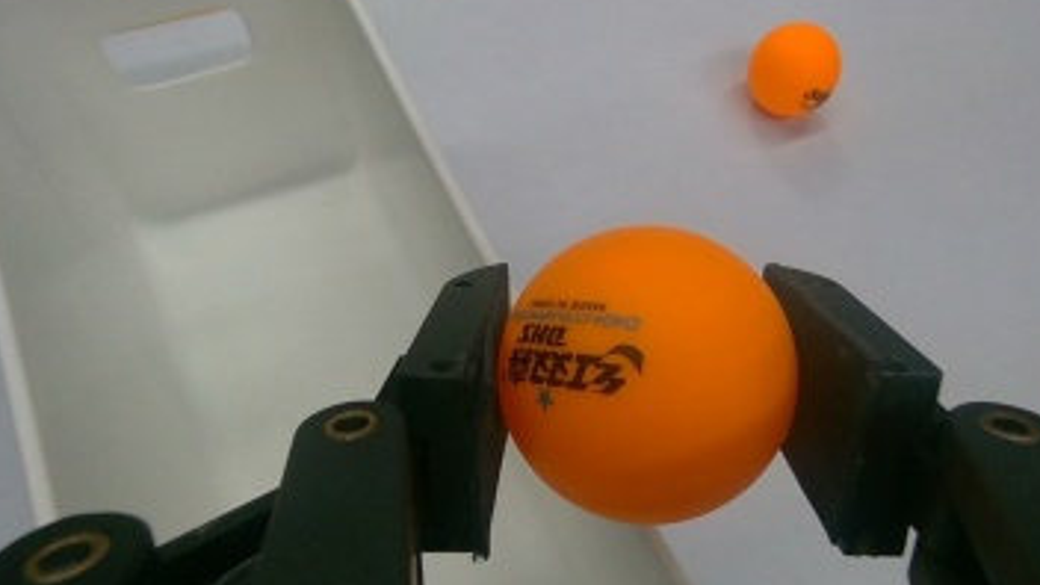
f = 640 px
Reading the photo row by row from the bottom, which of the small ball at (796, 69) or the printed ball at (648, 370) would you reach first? The printed ball.
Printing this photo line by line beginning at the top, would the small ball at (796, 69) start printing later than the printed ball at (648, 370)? No.
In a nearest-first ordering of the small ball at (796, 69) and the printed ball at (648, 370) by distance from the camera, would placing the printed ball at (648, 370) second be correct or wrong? Wrong.
